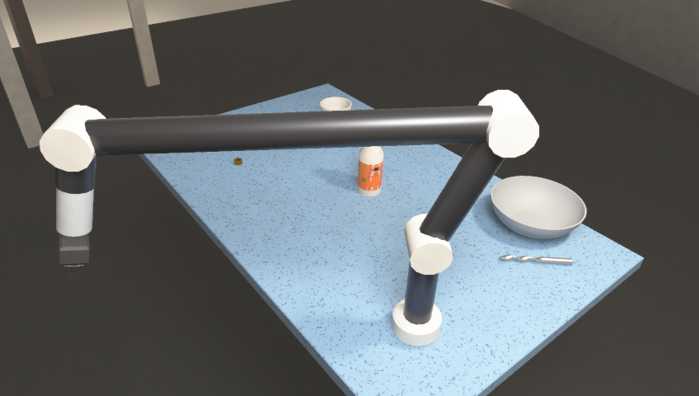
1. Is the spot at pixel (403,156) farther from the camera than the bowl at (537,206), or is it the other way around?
spot at pixel (403,156)
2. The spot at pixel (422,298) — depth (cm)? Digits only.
78.4
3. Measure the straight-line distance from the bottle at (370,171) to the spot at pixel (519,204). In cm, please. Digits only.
34.0
